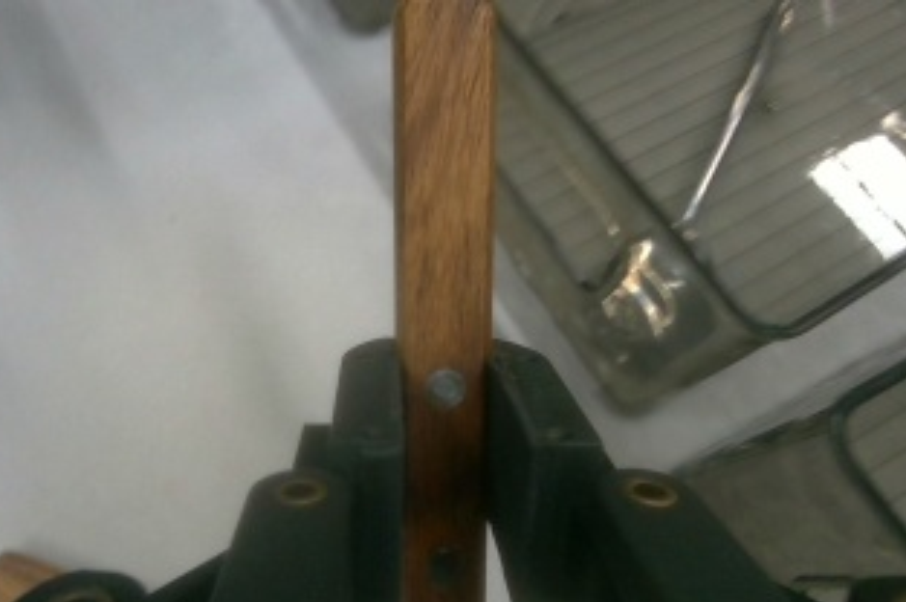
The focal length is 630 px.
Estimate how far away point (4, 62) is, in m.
0.243
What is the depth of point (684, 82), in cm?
25.3
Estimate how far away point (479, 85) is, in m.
0.081
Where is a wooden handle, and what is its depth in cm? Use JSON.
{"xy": [432, 337], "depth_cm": 8.4}
